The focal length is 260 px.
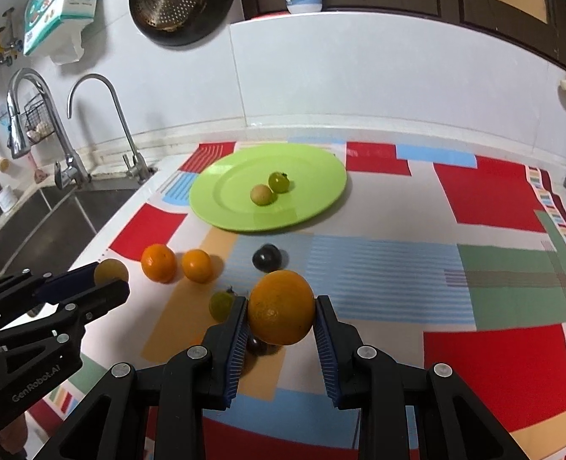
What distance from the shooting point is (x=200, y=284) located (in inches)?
9.72

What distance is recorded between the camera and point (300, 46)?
13.34 inches

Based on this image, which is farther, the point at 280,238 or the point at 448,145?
the point at 448,145

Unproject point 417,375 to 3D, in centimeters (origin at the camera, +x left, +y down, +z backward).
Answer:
(-4.4, 4.8, -6.7)

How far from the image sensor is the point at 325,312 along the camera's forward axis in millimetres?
101

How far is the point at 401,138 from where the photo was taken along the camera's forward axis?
15.25 inches

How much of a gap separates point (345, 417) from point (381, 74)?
44.0cm

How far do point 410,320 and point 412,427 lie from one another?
9.2cm

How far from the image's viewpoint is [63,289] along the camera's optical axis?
4.97 inches

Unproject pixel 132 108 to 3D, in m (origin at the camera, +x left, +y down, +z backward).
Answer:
(0.346, -0.281, -0.477)

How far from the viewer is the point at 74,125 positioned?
0.537 m

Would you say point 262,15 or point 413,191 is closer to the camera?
point 413,191

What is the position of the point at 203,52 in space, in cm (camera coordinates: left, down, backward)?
(14.1, -31.8, -37.1)

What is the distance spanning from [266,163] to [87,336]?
34.7 centimetres

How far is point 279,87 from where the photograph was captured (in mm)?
397

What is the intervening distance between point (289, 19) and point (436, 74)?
249 mm

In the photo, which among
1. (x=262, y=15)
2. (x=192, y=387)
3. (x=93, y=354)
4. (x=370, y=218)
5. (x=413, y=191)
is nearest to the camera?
(x=192, y=387)

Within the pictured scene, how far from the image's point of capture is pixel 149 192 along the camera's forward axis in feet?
1.352

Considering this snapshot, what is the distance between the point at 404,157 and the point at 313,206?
206 mm

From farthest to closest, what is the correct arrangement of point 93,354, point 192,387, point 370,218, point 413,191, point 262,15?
point 262,15
point 413,191
point 370,218
point 93,354
point 192,387

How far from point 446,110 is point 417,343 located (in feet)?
1.238

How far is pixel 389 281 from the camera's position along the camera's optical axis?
0.225 metres

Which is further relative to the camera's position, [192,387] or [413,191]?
[413,191]
